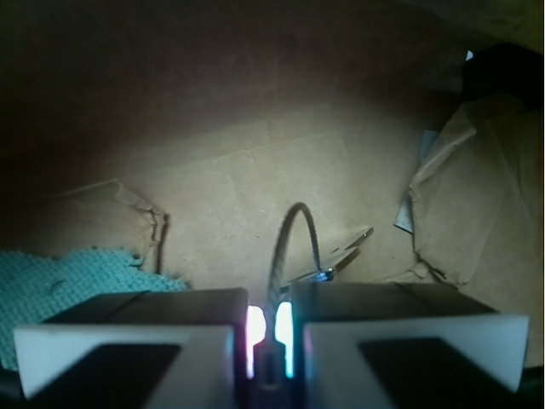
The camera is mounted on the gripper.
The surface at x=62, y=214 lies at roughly 4.1 in from the camera.
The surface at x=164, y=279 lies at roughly 3.8 in from the camera.
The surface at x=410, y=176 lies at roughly 4.5 in from the camera.
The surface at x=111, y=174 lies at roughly 4.2 in from the camera.
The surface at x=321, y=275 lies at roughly 4.2 in from the camera.
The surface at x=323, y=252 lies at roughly 4.3 in from the camera.
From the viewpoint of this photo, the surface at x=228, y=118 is 4.4 in away.
